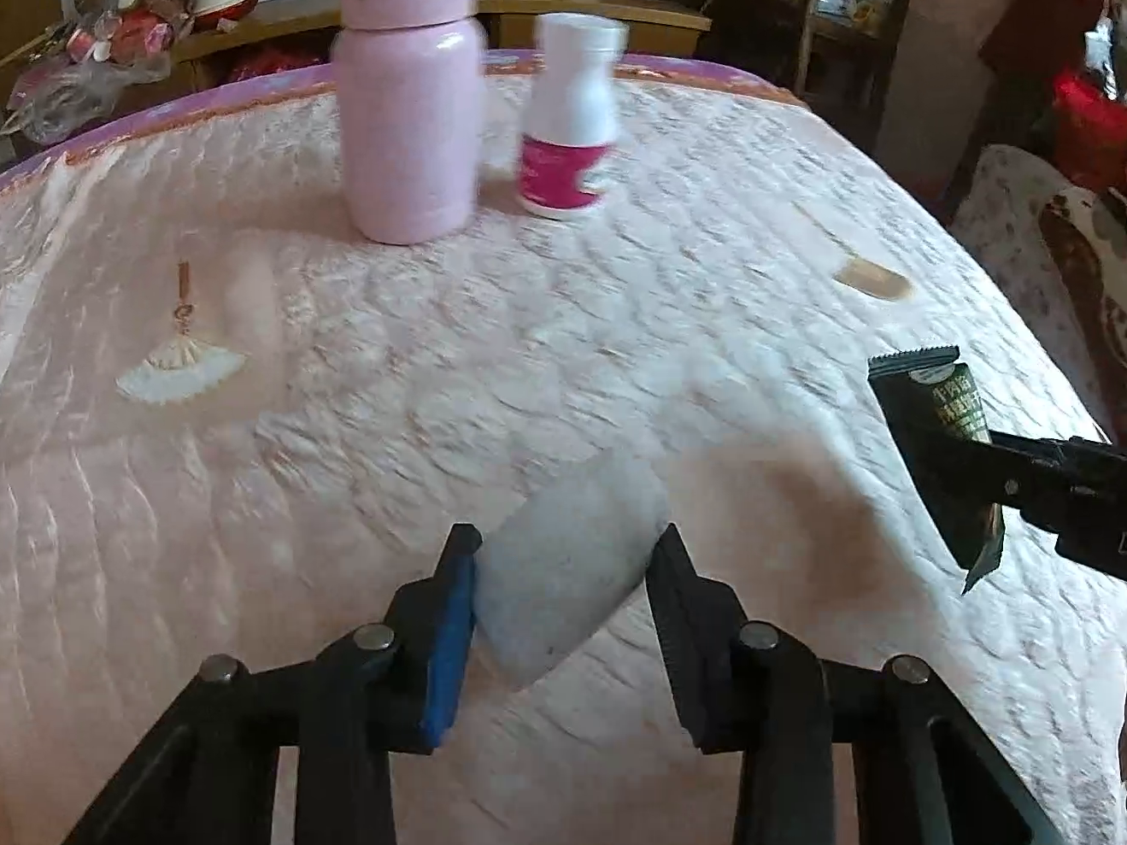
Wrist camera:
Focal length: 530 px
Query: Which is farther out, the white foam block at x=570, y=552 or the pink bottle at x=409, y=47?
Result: the pink bottle
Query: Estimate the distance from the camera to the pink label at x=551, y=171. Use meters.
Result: 0.245 m
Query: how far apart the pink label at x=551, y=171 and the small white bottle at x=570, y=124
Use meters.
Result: 0.027 m
